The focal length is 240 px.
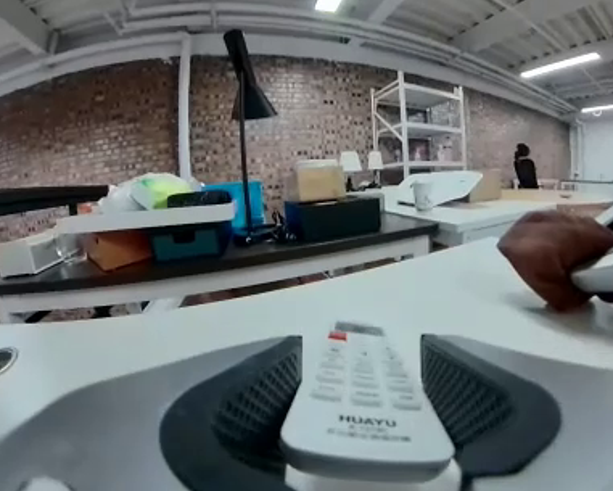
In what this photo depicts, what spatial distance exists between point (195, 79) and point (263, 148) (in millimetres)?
1062

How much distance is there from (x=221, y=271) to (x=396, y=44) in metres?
3.252

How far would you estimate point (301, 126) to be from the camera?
2541 mm

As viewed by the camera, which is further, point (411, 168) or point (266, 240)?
point (411, 168)

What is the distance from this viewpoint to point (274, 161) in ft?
8.454

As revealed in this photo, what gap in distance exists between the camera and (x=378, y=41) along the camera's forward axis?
2213mm

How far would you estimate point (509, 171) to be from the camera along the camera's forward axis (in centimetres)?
340.6

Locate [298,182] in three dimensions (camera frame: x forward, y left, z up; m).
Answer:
(0.551, 0.021, 0.144)

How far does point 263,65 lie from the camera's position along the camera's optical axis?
2.302m

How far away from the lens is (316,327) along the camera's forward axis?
21.5cm

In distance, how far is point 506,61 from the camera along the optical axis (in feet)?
8.488

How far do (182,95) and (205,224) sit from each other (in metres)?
2.400

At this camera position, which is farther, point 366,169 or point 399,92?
point 366,169

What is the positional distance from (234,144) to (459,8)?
10.175ft

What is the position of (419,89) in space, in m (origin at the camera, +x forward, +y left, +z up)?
(2.077, -1.148, 1.657)

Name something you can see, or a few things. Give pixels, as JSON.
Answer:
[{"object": "remote control", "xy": [356, 393]}]

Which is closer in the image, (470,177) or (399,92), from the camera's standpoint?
(470,177)

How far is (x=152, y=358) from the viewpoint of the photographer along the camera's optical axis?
18.7 cm
